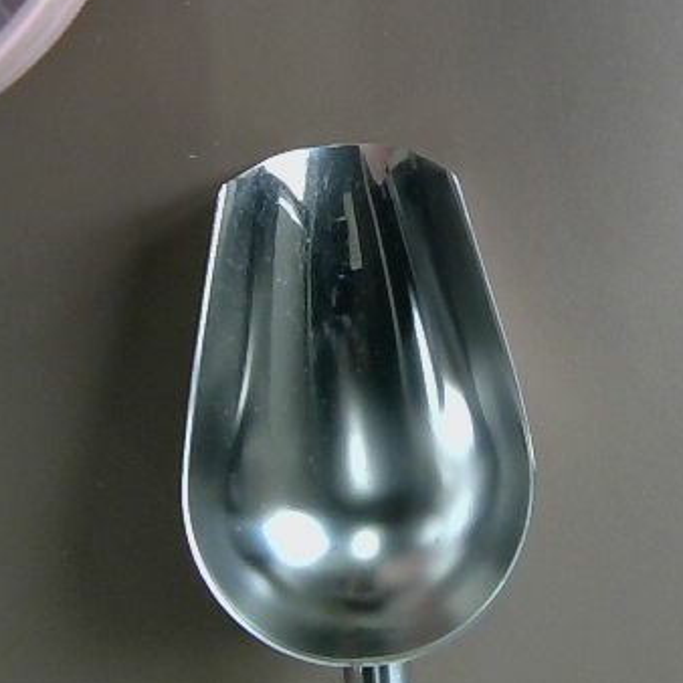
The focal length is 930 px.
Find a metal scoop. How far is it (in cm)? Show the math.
Position in the image: (358, 475)
Edge pixels: (343, 666), (383, 148)
Span in pixels = √((383 - 343)² + (666 - 148)²) = 520 px
Real span ≈ 14.9 cm
Depth = focal length · real span / span in pixels = 930 · 14.9 / 520 = 26.6 cm
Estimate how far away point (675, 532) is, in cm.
31.1
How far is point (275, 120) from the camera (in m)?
0.296
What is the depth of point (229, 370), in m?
0.270
